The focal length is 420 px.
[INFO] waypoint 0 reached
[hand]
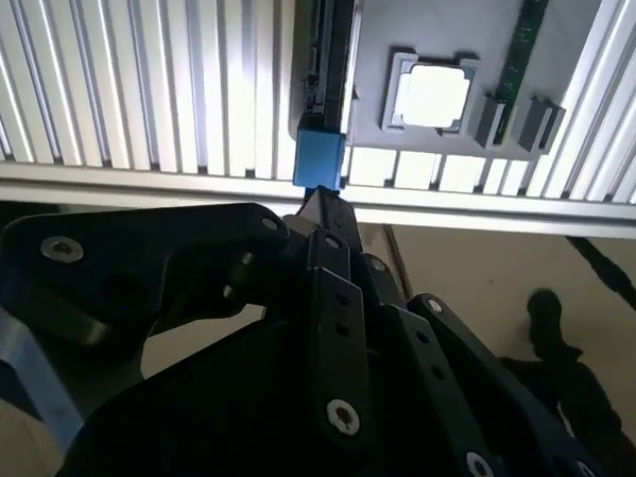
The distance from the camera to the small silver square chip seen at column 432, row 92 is 30 cm.
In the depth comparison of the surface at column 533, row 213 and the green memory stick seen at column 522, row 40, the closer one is the green memory stick seen at column 522, row 40.
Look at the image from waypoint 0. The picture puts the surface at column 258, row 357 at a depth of 8 cm.
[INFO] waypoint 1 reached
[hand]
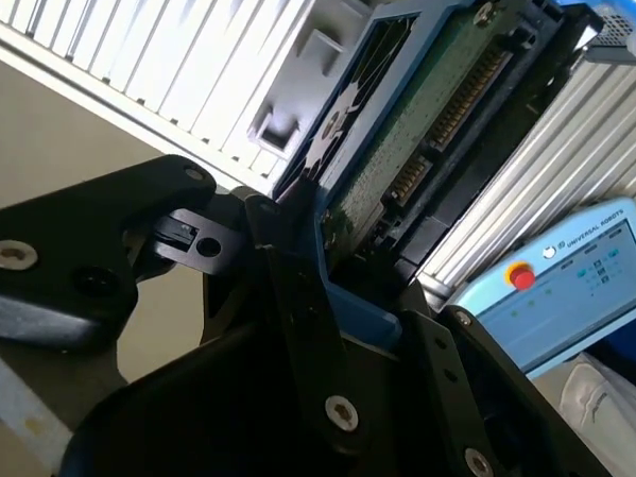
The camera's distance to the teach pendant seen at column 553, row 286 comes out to 58 cm.
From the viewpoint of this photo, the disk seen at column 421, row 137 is 11 cm away.
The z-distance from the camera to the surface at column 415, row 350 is 10 cm.
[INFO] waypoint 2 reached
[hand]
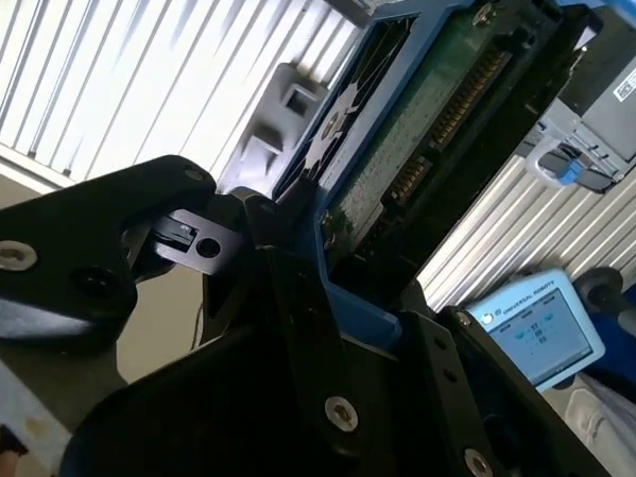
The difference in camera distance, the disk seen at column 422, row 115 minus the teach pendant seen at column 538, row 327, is -50 cm.
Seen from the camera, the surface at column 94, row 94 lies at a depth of 46 cm.
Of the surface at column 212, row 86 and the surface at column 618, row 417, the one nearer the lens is the surface at column 212, row 86.
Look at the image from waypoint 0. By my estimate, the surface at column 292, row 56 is 30 cm from the camera.
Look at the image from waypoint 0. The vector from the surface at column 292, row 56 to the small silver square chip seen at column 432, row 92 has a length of 10 cm.
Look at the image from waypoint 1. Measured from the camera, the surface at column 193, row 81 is 46 cm away.
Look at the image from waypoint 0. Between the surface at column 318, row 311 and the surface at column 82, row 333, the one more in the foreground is the surface at column 82, row 333.
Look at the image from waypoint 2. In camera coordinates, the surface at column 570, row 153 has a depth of 37 cm.
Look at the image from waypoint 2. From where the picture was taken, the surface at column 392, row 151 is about 12 cm away.
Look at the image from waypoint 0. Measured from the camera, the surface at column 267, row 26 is 29 cm away.
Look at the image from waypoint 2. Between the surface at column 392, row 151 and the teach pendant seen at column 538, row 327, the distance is 60 cm.
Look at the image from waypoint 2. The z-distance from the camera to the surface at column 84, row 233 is 8 cm.
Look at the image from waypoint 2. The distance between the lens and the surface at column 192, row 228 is 11 cm.
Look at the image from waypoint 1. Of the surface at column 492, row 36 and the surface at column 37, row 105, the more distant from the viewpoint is the surface at column 37, row 105.
